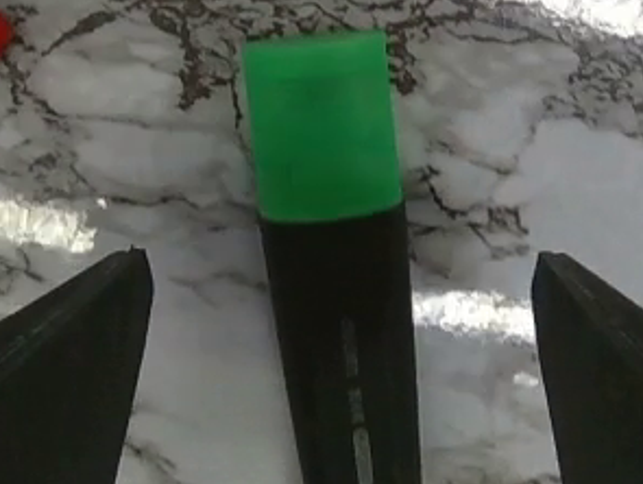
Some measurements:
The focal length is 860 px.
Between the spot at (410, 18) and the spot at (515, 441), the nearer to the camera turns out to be the spot at (410, 18).
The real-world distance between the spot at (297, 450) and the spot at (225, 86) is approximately three inches.
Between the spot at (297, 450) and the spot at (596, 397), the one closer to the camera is the spot at (596, 397).
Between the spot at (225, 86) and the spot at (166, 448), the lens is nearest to the spot at (225, 86).
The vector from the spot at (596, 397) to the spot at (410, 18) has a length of three inches.
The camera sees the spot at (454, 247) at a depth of seven inches.
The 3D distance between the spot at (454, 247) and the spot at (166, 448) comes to three inches.
